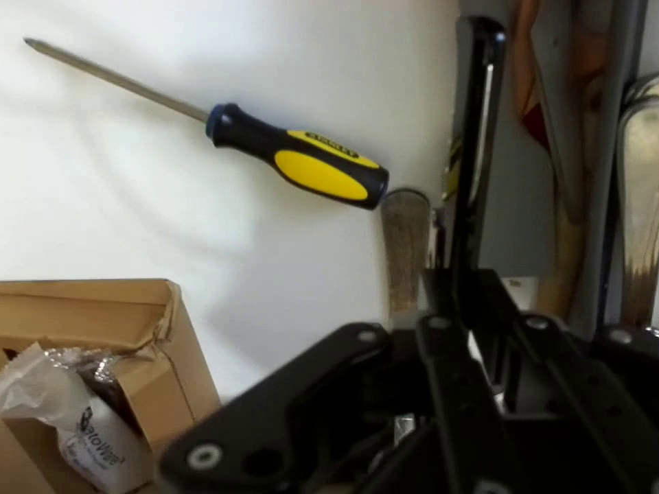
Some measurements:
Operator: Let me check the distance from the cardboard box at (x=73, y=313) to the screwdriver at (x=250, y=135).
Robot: about 18.7 centimeters
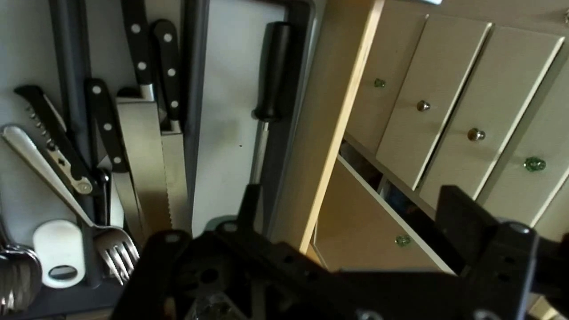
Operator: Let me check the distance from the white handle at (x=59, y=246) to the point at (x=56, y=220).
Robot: about 3.6 centimeters
